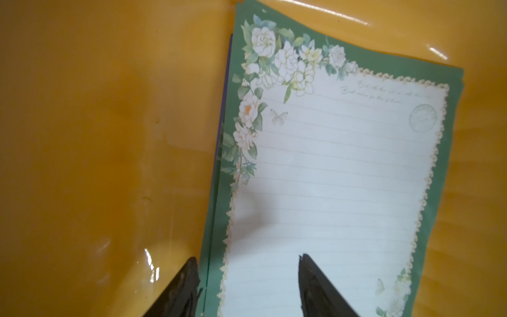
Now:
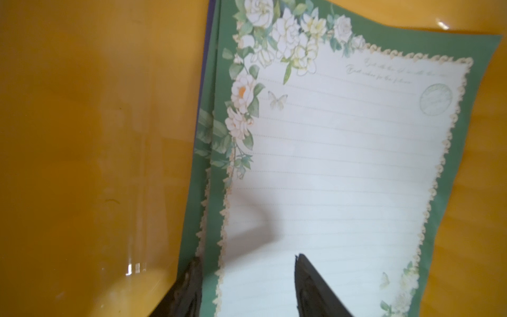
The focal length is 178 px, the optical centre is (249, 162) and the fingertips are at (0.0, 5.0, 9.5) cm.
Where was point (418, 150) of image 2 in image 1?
[409, 163]
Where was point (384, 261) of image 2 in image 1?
[379, 268]
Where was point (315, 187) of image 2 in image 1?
[313, 195]
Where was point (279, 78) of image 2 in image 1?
[280, 98]
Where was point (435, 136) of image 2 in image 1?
[423, 151]
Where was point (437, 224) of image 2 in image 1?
[429, 233]
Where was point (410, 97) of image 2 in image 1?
[401, 115]
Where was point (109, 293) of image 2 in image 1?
[141, 279]
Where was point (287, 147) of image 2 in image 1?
[287, 157]
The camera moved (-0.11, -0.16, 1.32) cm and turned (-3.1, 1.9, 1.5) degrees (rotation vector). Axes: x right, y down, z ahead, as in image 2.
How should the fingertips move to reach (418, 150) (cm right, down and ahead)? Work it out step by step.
Same point in image 1: (409, 163)
Lens distortion: small
Without the rotation = (409, 163) rotated by (3.1, -1.9, -1.5) degrees = (399, 149)
Parallax in x = 399 - 418 = -19 px
Pixels from centre = 399 - 249 = 150 px
Depth = (focal length × move right - pixels from centre × move ahead) / parallax = (178 × (-0.11) - 150 × 1.32) / (-19) = (-19.58 - 198) / (-19) = -217.58 / (-19) = 11.5 cm
Right of the camera = (x - centre x) × depth / focal length = (418 - 249) × 11.5 / 178 = 10.9 cm
Down from the camera = (y - centre y) × depth / focal length = (150 - 162) × 11.5 / 178 = -0.8 cm
From the fingertips = (right, down, depth) - fingertips = (10.9, -0.8, 11.5) - (0.0, 5.0, 9.5) = (10.9, -5.8, 2.0) cm
Between the fingers? no
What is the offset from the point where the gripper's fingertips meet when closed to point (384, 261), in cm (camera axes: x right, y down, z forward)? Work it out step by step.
Same point in image 1: (379, 268)
Lens distortion: small
Without the rotation = (379, 268) rotated by (3.1, -1.9, -1.5) degrees = (369, 250)
Parallax in x = 369 - 384 = -15 px
Pixels from centre = 369 - 249 = 120 px
Depth = (focal length × move right - pixels from centre × move ahead) / parallax = (178 × (-0.11) - 120 × 1.32) / (-15) = (-19.58 - 158.4) / (-15) = -177.98 / (-15) = 11.9 cm
Right of the camera ≈ 9.1 cm
Down from the camera ≈ 6.2 cm
From the fingertips = (right, down, depth) - fingertips = (9.1, 6.2, 11.9) - (0.0, 5.0, 9.5) = (9.1, 1.2, 2.4) cm
Between the fingers? no
